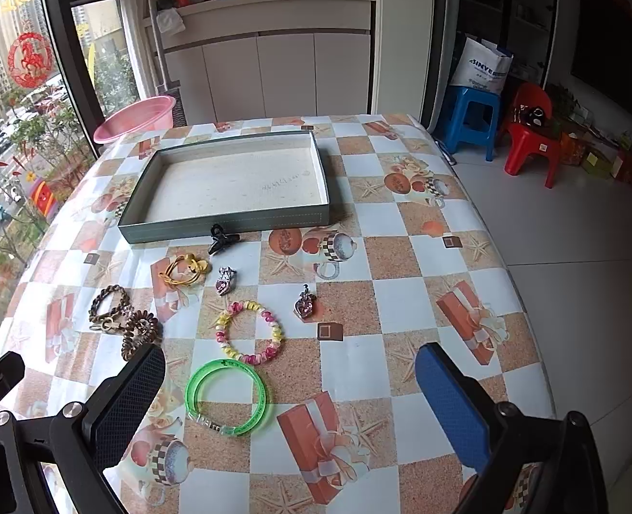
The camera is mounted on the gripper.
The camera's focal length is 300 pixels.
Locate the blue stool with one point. 471,118
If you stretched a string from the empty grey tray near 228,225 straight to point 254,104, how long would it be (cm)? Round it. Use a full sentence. The empty grey tray near 228,225 and point 254,104 sit about 140 cm from each other.
